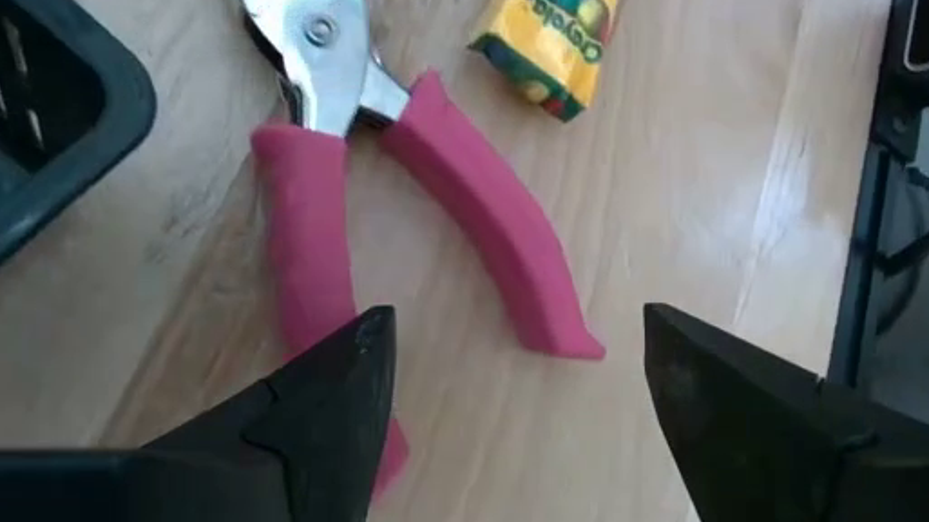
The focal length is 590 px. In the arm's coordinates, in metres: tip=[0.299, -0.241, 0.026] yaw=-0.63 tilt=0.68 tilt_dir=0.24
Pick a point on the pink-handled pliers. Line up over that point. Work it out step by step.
Pink-handled pliers: pixel (466, 183)
Spot straight below the gripper: (480, 323)
Error right in the picture ~ -0.009 m
Error up in the picture ~ 0.026 m
Picture right, in the arm's axes = (cos(yaw), sin(yaw)) = (cos(-0.63), sin(-0.63)) = (0.808, -0.589)
Picture up, in the arm's axes = (-sin(yaw), cos(yaw)) = (0.589, 0.808)
Move = error right * picture right + error up * picture up = -0.009 * (0.808, -0.589) + 0.026 * (0.589, 0.808) = (0.008, 0.026) m
Goal = tip + move = (0.299, -0.241) + (0.008, 0.026) = (0.307, -0.215) m
Length of the move = sqrt(0.008**2 + 0.026**2) = 0.027 m
Lined up already (within 0.02 m)? 0.027 >= 0.02, so no
